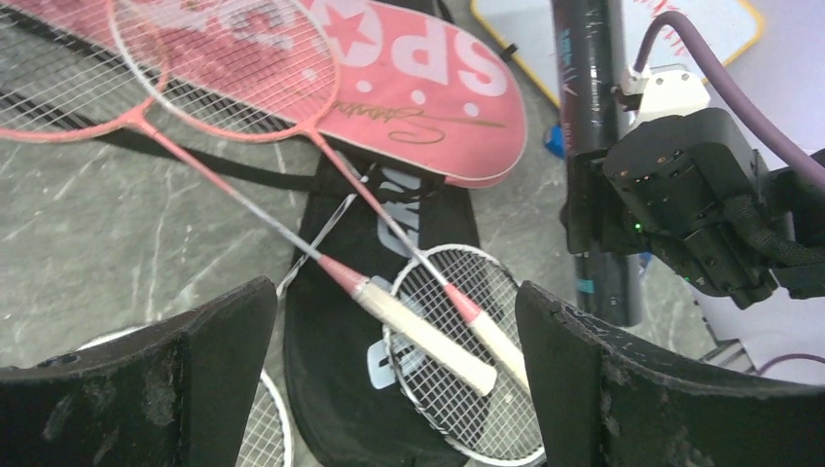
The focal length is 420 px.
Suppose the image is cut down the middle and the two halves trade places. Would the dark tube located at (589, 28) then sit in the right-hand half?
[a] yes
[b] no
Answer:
b
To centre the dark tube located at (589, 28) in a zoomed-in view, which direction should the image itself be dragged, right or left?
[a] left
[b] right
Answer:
a
